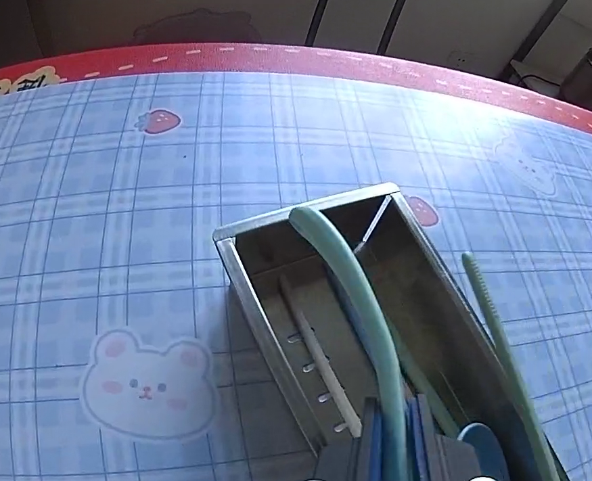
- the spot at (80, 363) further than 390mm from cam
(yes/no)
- No
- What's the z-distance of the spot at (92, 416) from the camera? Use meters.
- 0.166m
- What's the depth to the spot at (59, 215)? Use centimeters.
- 22.0cm
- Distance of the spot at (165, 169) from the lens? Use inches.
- 9.8in
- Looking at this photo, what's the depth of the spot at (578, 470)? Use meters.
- 0.179m
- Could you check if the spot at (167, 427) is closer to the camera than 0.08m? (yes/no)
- No
